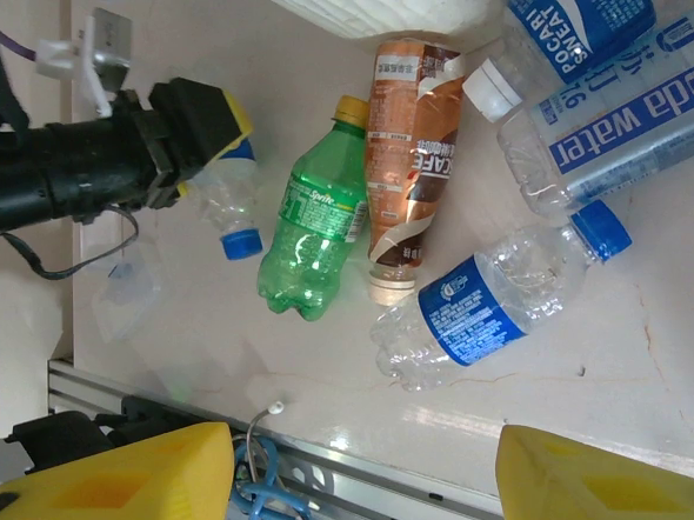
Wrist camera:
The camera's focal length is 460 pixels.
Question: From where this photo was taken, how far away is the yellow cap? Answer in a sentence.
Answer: Its depth is about 12.2 inches.

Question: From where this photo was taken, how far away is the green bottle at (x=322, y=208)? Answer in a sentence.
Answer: Its depth is about 12.2 inches.

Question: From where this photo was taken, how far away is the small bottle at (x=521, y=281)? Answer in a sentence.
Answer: Its depth is about 9.6 inches.

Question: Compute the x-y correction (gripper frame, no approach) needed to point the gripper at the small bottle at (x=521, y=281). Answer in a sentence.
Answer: The gripper should go 3.3 inches to the right and 1.5 inches down.

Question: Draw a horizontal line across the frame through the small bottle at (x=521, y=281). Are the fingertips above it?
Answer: Nope.

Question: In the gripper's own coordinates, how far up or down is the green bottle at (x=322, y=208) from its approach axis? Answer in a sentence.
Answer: It's 0.9 inches down in the gripper's frame.

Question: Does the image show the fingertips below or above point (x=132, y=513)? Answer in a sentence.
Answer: The fingertips appear above point (x=132, y=513) in the image.

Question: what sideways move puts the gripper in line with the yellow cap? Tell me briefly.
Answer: Estimate: 0.3 inches to the left.

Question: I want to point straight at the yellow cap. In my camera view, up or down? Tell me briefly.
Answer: Up, in the image.

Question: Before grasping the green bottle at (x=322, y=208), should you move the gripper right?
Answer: Nope.

